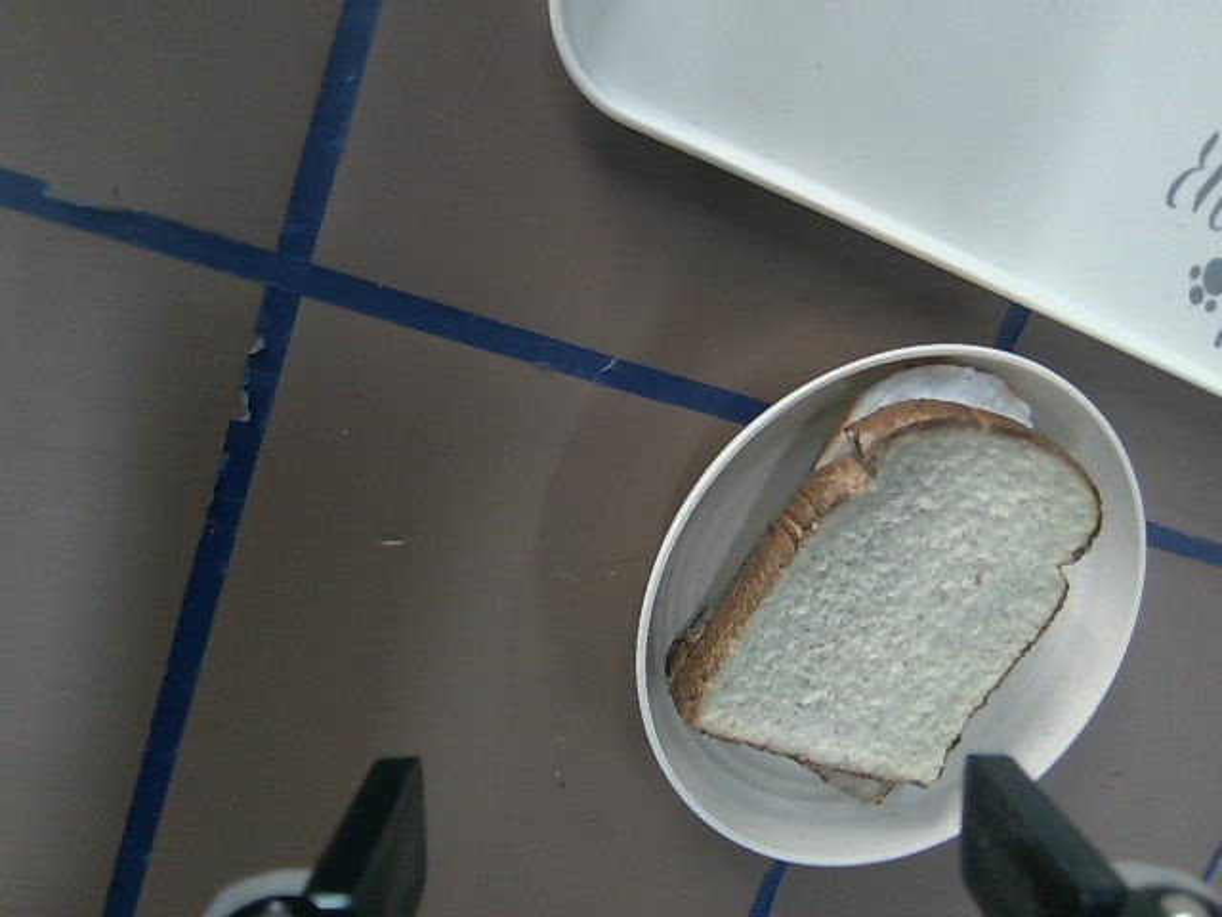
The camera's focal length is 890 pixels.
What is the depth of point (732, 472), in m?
0.30
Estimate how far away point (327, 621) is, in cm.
29.1
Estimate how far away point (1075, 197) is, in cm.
31.1
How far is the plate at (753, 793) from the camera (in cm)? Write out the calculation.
True size ≈ 19.7 cm
Edges: (660, 762), (1119, 442)
Apparent size = √((1119 − 660)² + (762 − 442)²) = 560 px
Distance = focal length × true size ÷ apparent size = 890 × 19.7 ÷ 560 = 31.3 cm
